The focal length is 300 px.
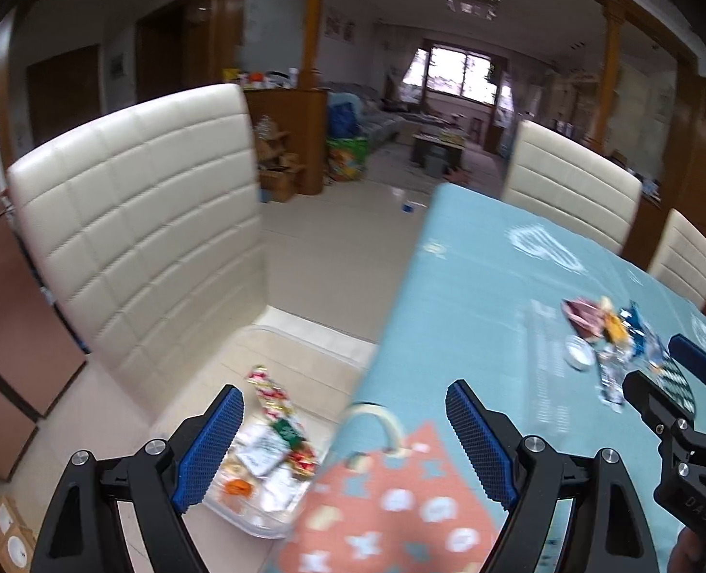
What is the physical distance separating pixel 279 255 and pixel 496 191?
2581 mm

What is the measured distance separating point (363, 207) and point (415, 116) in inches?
132.87

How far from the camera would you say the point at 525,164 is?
585mm

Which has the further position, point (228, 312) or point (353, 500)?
point (228, 312)

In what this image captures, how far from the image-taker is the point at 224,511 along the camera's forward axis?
223 millimetres

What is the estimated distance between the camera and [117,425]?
2.437ft

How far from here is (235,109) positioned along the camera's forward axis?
1.271 feet

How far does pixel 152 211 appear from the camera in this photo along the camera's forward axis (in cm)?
32.5

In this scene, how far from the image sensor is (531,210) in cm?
63.1

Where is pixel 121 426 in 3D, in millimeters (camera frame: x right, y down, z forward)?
(-848, 498, 747)

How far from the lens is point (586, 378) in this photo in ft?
0.757

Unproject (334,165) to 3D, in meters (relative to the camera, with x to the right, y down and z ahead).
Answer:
(-0.152, -1.043, 2.407)

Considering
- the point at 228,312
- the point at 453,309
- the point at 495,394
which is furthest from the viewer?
the point at 228,312

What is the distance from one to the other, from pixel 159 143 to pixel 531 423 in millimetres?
518

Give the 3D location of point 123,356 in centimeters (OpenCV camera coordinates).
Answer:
(-32.0, 9.3, 31.5)

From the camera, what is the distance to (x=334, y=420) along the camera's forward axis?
477mm

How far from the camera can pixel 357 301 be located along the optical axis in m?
1.396

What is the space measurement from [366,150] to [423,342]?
8.599ft

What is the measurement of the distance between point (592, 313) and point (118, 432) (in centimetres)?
132.5

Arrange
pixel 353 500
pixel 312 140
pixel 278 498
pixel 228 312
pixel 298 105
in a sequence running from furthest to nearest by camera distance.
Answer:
1. pixel 312 140
2. pixel 298 105
3. pixel 228 312
4. pixel 278 498
5. pixel 353 500

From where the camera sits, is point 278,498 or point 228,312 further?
point 228,312

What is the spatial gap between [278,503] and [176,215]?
0.454 m

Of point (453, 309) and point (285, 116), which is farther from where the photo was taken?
point (285, 116)
